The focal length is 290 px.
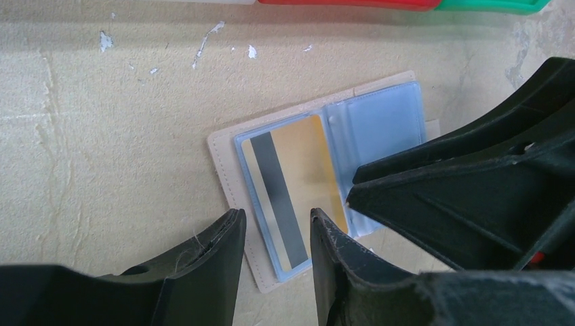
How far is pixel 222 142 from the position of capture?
16.2cm

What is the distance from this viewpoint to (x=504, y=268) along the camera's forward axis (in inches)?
5.12

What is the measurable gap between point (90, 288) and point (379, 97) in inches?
7.52

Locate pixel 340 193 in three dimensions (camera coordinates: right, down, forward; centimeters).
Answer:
(3.3, 1.9, 20.0)

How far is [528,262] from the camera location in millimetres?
130

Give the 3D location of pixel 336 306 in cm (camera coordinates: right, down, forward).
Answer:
(1.1, 3.3, 6.8)

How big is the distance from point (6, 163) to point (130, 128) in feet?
0.161

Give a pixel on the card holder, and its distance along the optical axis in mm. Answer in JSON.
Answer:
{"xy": [380, 129], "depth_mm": 199}

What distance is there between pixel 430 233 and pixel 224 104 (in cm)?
12.7

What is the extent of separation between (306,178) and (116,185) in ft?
0.349

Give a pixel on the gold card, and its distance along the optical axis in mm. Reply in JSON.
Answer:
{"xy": [298, 170], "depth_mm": 185}

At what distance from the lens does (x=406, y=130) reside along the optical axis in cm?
20.6

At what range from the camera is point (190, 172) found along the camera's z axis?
0.512ft

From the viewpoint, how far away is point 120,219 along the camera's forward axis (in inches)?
5.64

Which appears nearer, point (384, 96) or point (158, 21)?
point (158, 21)

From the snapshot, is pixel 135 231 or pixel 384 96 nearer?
pixel 135 231

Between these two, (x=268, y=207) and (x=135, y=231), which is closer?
(x=135, y=231)

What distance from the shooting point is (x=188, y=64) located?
0.150m

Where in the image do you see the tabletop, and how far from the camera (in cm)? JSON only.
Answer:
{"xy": [101, 136], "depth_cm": 13.6}

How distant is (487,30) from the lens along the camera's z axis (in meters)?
0.255
